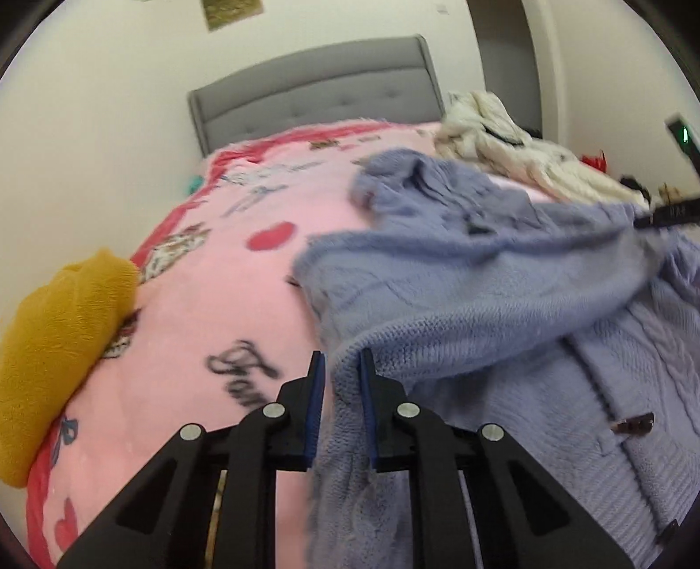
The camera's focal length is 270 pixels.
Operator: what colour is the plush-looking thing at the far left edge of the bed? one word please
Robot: yellow
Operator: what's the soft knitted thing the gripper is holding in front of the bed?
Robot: a blue-grey knitted garment
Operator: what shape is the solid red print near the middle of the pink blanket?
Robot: it's shaped like a heart.
Operator: Has the grey headboard at 314,86 got more than 3000 millimetres of space between it and the camera?
Robot: No.
